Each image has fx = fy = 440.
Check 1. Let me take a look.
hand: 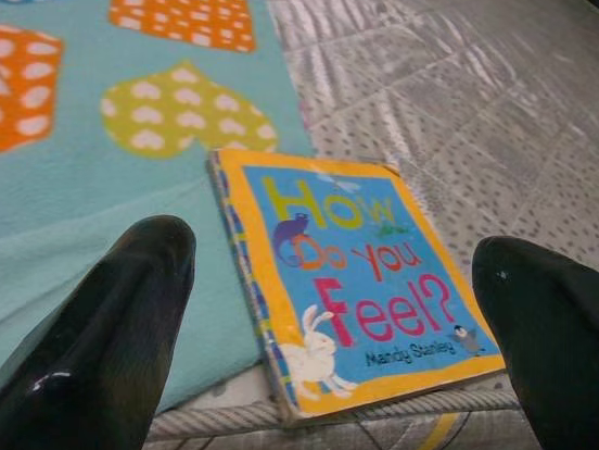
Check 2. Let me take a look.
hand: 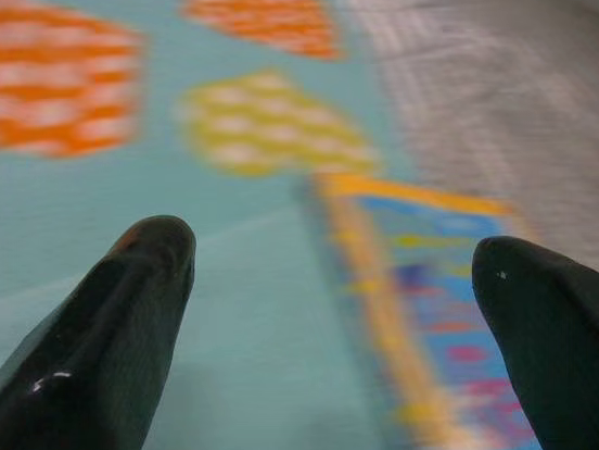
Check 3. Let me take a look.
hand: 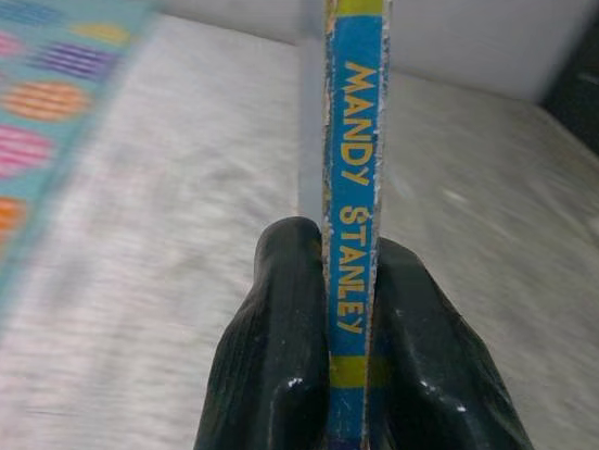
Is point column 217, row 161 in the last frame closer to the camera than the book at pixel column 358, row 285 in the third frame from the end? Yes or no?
no
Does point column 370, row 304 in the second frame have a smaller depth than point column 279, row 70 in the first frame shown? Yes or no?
yes
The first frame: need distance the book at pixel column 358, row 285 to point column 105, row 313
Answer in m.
about 0.217 metres
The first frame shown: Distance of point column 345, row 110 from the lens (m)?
about 0.428 metres
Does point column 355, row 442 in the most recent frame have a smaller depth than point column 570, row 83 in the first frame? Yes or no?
yes
